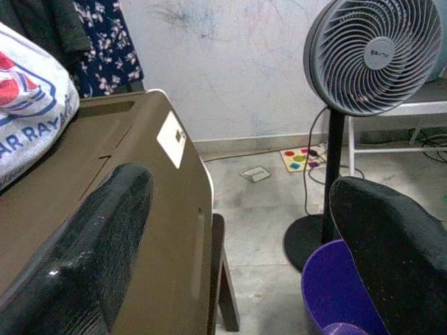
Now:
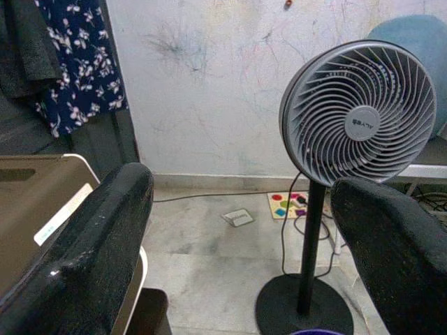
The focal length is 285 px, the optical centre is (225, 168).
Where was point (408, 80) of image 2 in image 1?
[418, 10]
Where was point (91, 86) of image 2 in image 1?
[110, 59]
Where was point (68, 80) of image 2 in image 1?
[94, 52]
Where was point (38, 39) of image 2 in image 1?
[72, 11]
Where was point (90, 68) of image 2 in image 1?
[108, 40]
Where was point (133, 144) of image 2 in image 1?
hidden
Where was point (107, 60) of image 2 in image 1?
[123, 32]
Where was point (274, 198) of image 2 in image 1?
[287, 154]
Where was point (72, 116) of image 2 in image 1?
[101, 86]
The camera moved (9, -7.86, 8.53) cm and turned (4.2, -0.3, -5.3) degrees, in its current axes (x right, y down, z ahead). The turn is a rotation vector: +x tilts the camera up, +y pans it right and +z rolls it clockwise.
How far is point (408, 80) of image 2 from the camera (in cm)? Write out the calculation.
In image 1: (418, 10)
Lens distortion: small
With the camera's turn undone = (418, 10) rotated by (-4.2, 0.3, 5.3) degrees = (426, 53)
Parallax in y = 53 - 80 = -27 px
Pixels from centre = 53 - 168 = -115 px
Depth = (focal length × move down - pixels from centre × move ahead) / parallax = (285 × (-7.86) - (-115) × 8.53) / (-27) = (-2240.1 - (-980.95)) / (-27) = -1259.15 / (-27) = 46.6 cm
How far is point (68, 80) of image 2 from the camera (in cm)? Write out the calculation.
In image 1: (94, 52)
Lens distortion: small
With the camera's turn undone = (94, 52) rotated by (-4.2, 0.3, 5.3) degrees = (109, 65)
Parallax in x = 109 - 68 = 41 px
Pixels from centre = 109 - 225 = -116 px
Depth = (focal length × move right - pixels from centre × move ahead) / parallax = (285 × 9 - (-116) × 8.53) / 41 = (2565 - (-989.48)) / 41 = 3554.48 / 41 = 86.7 cm
